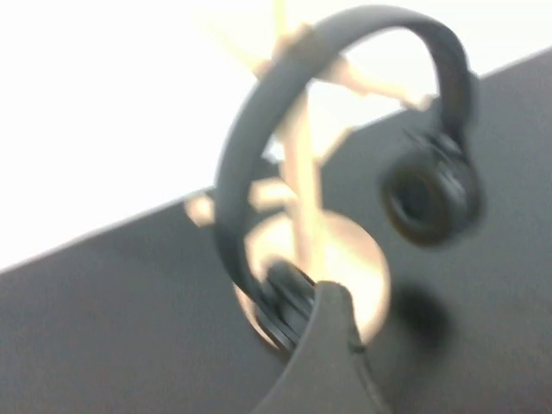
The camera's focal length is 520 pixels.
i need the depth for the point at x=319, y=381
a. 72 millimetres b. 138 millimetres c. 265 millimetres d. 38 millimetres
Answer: a
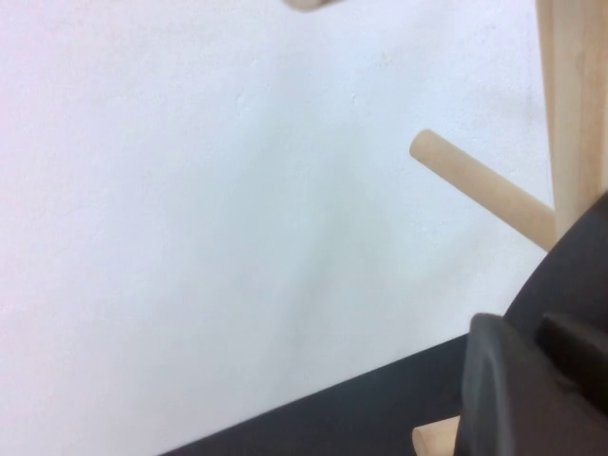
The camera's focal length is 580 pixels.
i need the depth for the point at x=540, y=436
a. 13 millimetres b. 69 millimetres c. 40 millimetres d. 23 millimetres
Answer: b
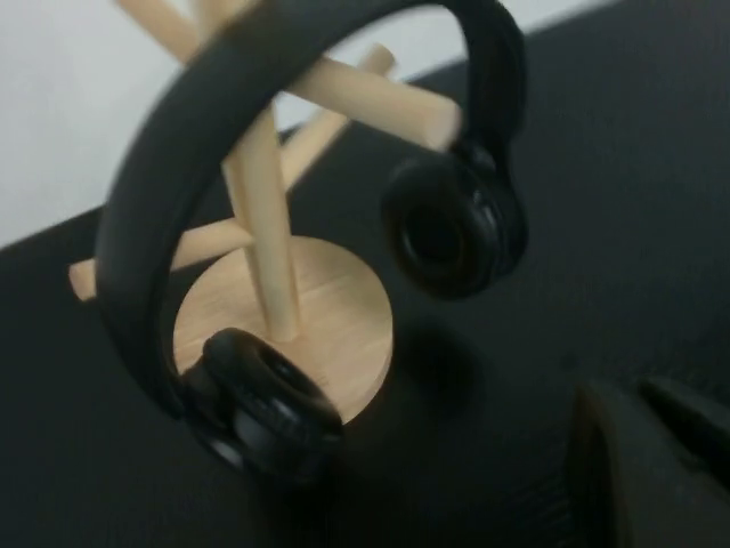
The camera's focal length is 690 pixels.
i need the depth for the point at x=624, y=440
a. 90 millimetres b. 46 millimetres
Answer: a
